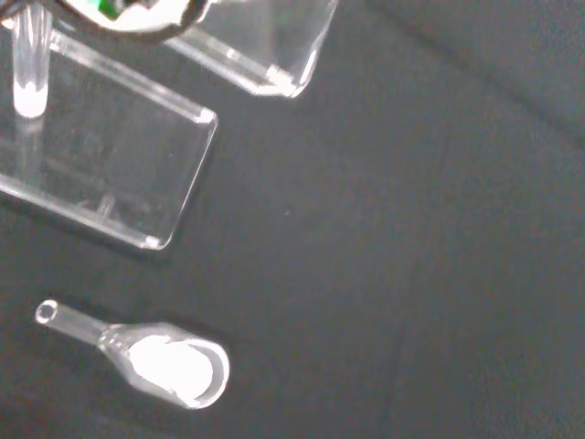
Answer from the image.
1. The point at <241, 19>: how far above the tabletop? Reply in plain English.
Its height is 7.3 inches.
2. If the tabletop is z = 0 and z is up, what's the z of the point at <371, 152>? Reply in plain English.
It's 0.0 inches up.
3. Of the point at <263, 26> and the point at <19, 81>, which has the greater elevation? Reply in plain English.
It's the point at <263, 26>.
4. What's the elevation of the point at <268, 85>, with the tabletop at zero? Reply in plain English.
It's 7.2 inches up.
